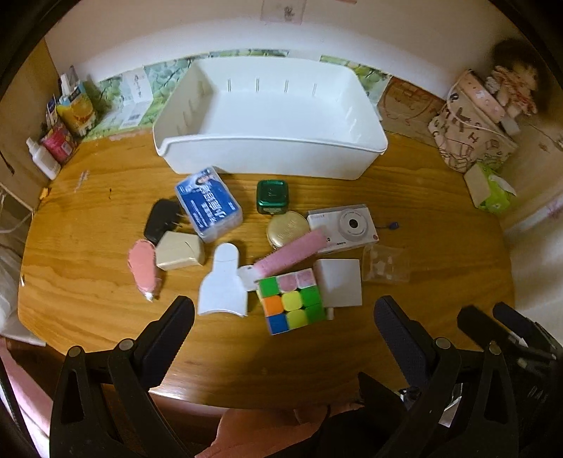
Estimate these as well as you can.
### Work out how far the beige box at (179, 251) is from the camera's viewpoint. I need it in cm.
22.9

### Work out how far the pink tube at (292, 254) is from the camera's viewpoint. I need it in cm.
23.1

### Work out how far the black charger at (160, 220) is from the camera's viewpoint. I need it in cm.
24.0

### Work out how far the blue packet at (209, 204) is from the camera's viewpoint. I need it in cm.
24.3

### Work out how far the green cube-shaped jar at (272, 197) is from the camera's viewpoint. I need it in cm.
24.5

### Work out how far the white adapter at (339, 282) is from the camera's viewpoint. I need it in cm.
23.0

### Which one's nearer, the round gold tin at (286, 229) or the colour cube at (292, 301)?
colour cube

### Which is nearer to the camera, would you say: the spot at (338, 104) or the spot at (132, 175)?
spot at (132, 175)

